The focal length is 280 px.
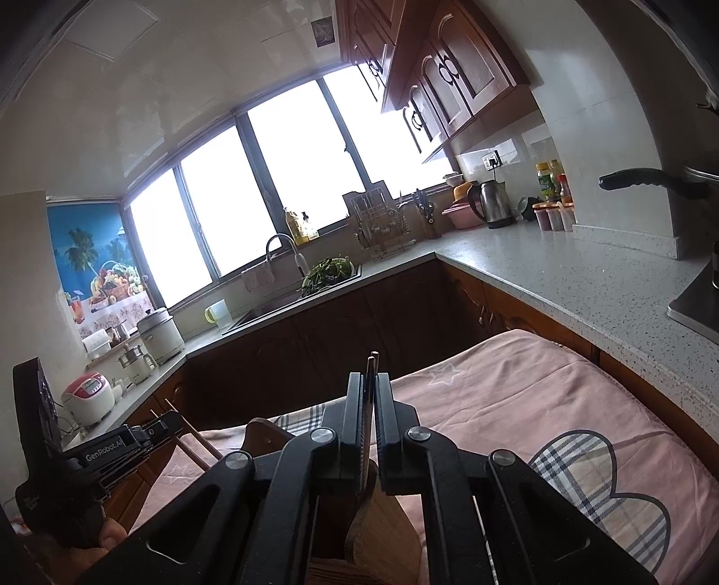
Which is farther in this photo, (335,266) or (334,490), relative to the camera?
(335,266)

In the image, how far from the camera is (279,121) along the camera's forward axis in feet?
5.427

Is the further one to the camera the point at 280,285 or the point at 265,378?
the point at 280,285

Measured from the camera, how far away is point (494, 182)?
109.1 cm

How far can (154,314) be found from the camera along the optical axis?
1354 millimetres

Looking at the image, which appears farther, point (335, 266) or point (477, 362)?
point (335, 266)

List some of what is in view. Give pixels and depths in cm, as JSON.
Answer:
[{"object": "grey L-shaped counter", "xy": [584, 279], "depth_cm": 40.2}]

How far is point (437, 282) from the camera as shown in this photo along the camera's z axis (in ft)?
3.977

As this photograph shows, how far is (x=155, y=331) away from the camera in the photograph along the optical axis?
132.9 cm

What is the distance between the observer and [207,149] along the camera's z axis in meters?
1.681

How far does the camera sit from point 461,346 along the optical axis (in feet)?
4.230

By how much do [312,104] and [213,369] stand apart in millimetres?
1925

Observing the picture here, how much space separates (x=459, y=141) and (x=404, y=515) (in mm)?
1542

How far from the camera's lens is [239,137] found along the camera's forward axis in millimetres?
1654

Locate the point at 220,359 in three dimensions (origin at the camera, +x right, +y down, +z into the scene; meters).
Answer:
(-0.775, 0.270, 1.327)

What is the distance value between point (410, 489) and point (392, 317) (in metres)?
1.206

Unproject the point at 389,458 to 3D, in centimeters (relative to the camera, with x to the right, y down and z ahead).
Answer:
(0.7, 4.3, 7.1)

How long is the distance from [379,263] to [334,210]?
26.45 inches
